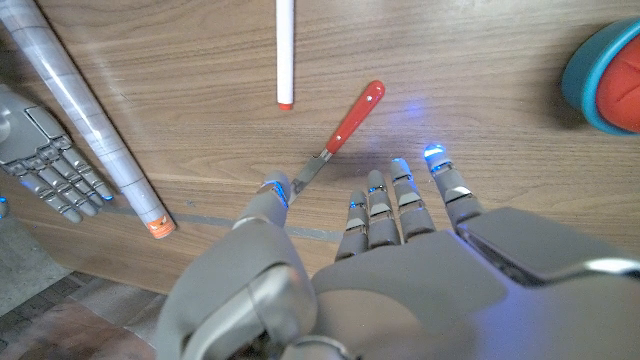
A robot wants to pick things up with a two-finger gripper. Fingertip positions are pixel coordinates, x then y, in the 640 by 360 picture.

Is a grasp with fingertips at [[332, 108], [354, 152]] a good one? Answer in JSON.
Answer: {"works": true}

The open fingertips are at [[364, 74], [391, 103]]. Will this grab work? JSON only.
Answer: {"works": false, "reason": "off_balance"}

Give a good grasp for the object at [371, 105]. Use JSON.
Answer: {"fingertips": [[331, 119], [356, 143]]}

